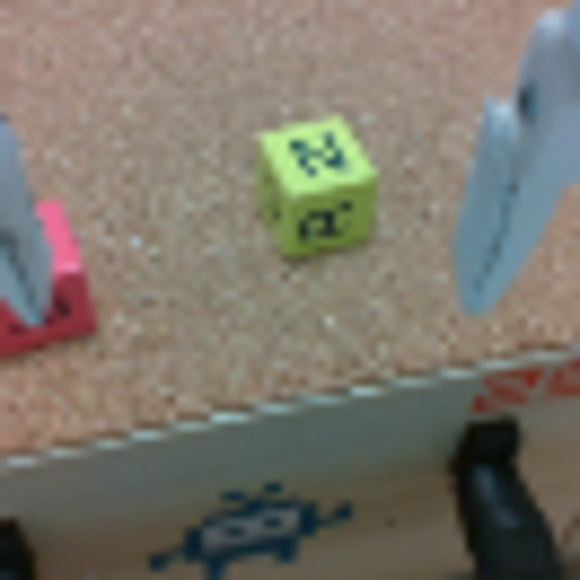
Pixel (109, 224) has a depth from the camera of 360 mm.
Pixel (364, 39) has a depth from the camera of 437 mm.
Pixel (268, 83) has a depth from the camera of 415 mm.
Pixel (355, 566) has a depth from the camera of 457 mm.
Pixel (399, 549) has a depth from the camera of 454 mm.
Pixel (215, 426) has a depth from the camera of 315 mm.
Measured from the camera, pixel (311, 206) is 333 mm away.
